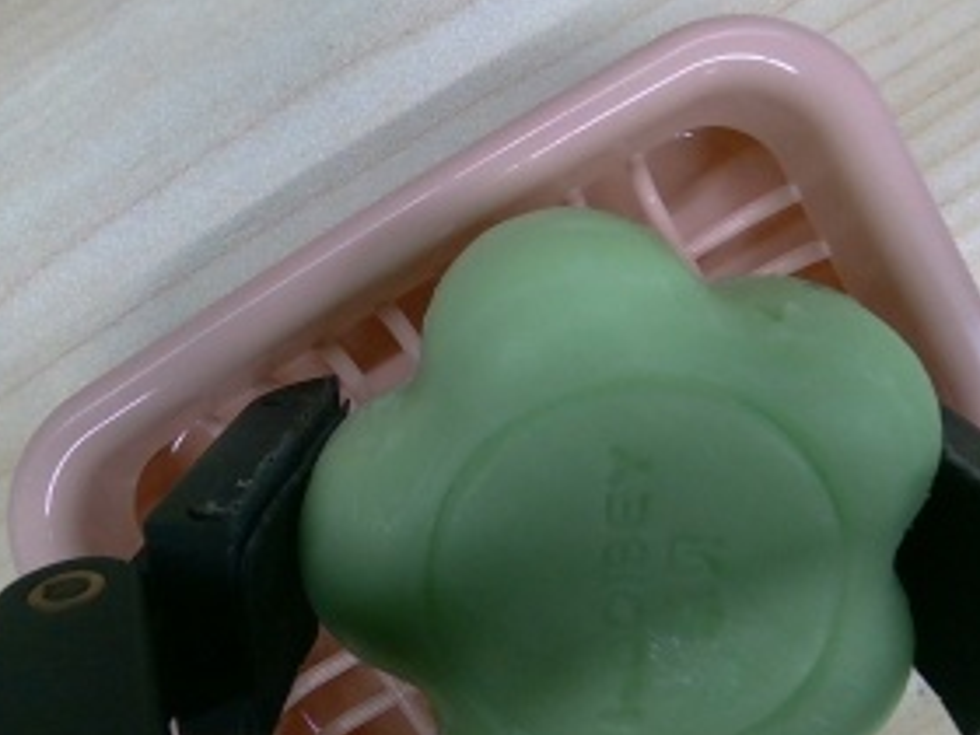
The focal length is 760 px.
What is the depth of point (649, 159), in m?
0.11
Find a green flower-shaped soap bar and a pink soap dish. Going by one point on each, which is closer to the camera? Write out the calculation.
Green flower-shaped soap bar: pixel (610, 512), depth ≈ 6.7 cm
Pink soap dish: pixel (785, 211), depth ≈ 11.0 cm
Comparison: 6.7 < 11.0
Closer: green flower-shaped soap bar
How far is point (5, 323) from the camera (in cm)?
12.2
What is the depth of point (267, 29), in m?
0.12
